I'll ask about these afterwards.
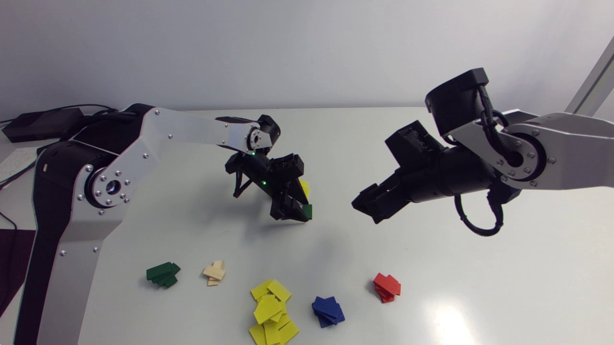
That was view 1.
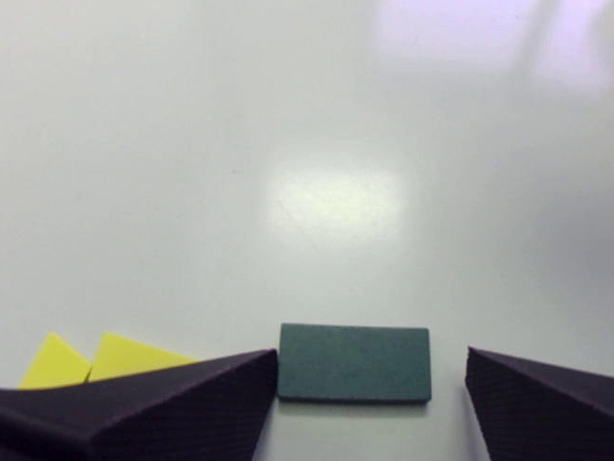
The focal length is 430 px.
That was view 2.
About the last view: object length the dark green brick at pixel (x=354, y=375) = 4.2 centimetres
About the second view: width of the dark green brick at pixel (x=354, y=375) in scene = 2.2 centimetres
